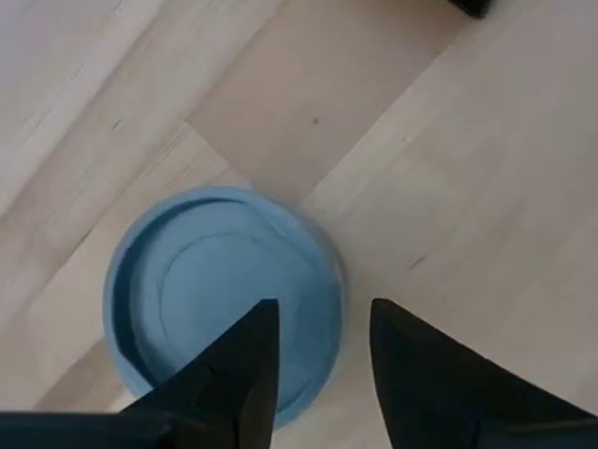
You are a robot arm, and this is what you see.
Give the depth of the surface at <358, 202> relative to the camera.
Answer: 5.8 inches
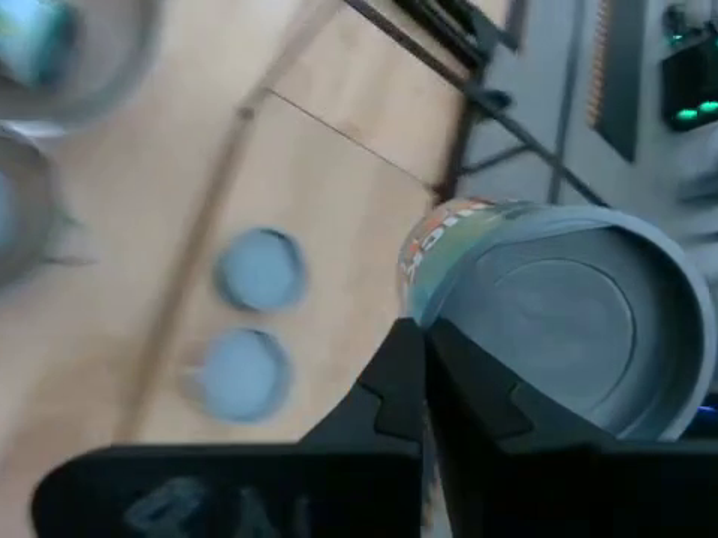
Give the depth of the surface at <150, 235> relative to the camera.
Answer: 15.3 inches
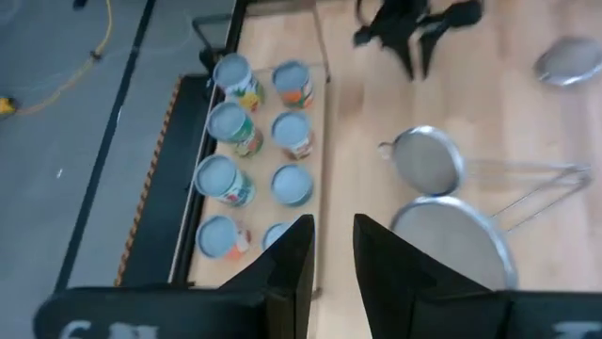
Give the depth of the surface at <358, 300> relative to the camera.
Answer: 18.5 inches
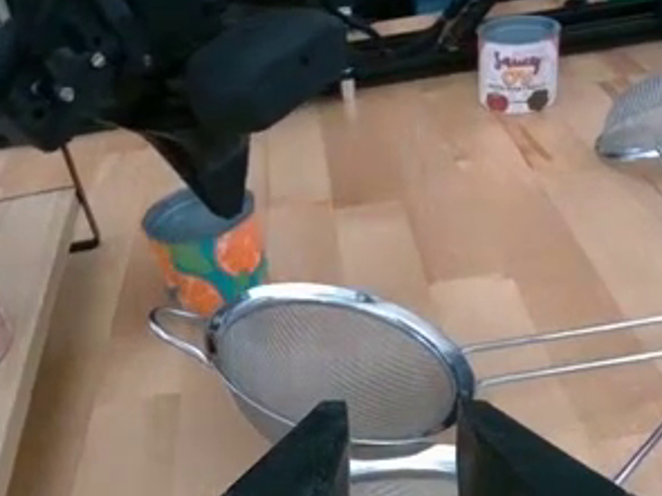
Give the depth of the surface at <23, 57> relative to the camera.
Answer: 10.5 inches
